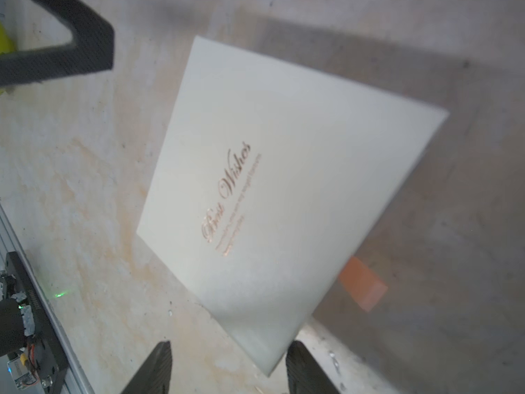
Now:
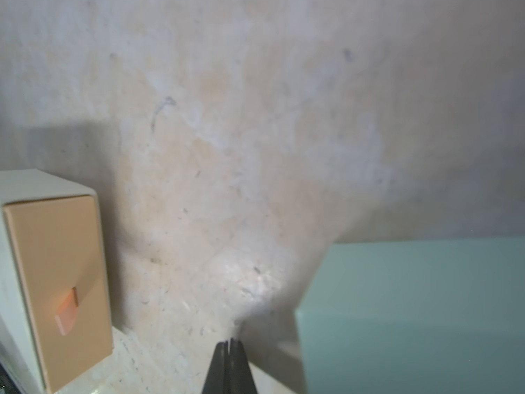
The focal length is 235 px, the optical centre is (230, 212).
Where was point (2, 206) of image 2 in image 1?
moved
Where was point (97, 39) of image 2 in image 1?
out of view
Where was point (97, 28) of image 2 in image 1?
out of view
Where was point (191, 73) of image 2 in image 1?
out of view
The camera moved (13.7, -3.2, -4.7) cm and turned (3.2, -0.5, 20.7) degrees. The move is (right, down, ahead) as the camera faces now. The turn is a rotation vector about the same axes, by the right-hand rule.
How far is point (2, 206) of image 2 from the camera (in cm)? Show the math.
Match in image 1: it moved, so can't triangulate
Estimated depth ≈ 8.7 cm
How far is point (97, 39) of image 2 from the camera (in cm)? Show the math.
Match in image 1: out of view, so can't triangulate
Estimated depth ≈ 10.6 cm
